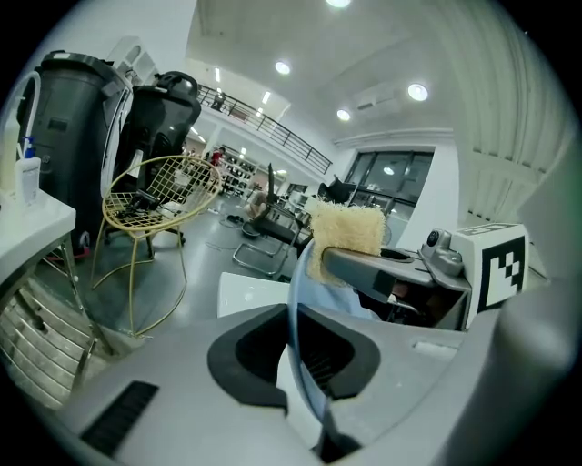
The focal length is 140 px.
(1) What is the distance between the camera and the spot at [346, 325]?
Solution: 6.6 cm.
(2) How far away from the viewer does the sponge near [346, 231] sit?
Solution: 13.4 cm.
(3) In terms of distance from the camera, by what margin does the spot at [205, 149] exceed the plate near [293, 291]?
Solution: 418.2 cm.
